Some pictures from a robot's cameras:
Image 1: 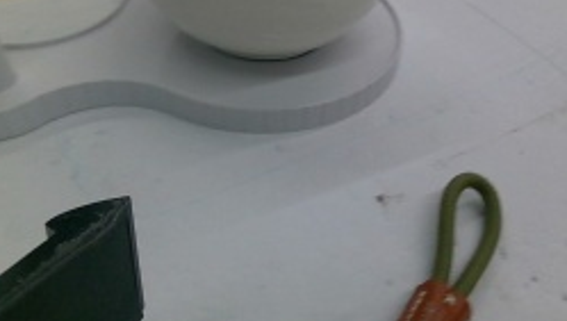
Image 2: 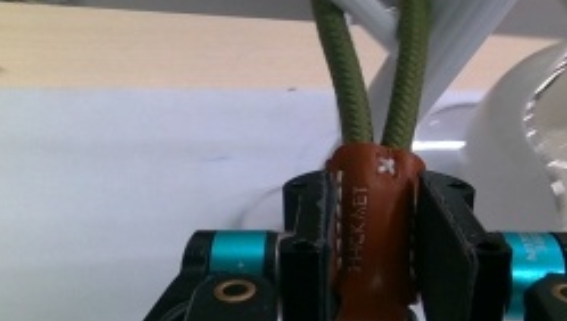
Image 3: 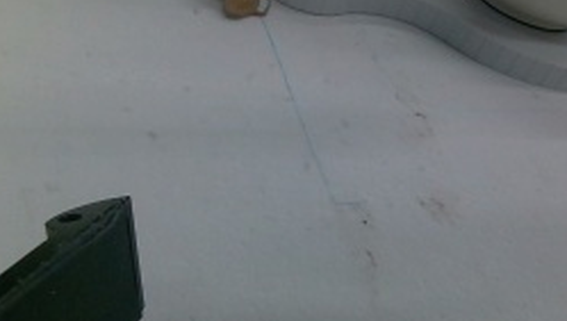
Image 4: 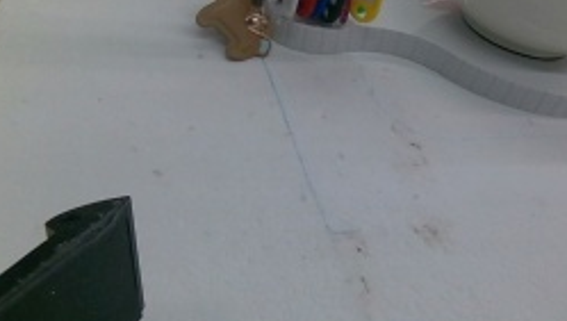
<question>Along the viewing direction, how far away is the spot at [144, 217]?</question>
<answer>Close to 18.8 cm.</answer>
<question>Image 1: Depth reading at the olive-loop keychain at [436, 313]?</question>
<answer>About 17.5 cm from the camera.</answer>
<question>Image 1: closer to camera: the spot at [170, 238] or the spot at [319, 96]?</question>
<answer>Pretty sure it's the spot at [170, 238].</answer>
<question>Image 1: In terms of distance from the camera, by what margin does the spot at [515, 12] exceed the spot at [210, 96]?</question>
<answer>About 9.4 cm further away.</answer>
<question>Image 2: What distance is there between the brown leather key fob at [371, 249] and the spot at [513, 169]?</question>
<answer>approx 14.9 cm</answer>
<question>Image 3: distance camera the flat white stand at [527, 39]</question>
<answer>I'd say 28.2 cm.</answer>
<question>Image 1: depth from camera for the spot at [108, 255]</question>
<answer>The spot at [108, 255] sits about 7.9 cm away.</answer>
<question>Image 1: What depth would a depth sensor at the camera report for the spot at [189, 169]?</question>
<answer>23.9 cm.</answer>
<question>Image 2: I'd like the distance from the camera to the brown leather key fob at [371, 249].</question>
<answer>Looks like 8.8 cm.</answer>
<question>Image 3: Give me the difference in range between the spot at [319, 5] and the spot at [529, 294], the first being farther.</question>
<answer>Around 10.0 cm deeper.</answer>
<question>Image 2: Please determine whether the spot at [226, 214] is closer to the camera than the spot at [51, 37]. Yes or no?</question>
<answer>yes</answer>
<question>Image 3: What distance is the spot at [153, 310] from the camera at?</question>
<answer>It's about 14.6 cm away.</answer>
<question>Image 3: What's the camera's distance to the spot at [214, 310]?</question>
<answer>It's roughly 15.0 cm from the lens.</answer>
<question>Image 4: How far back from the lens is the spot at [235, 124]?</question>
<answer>It's 23.4 cm away.</answer>
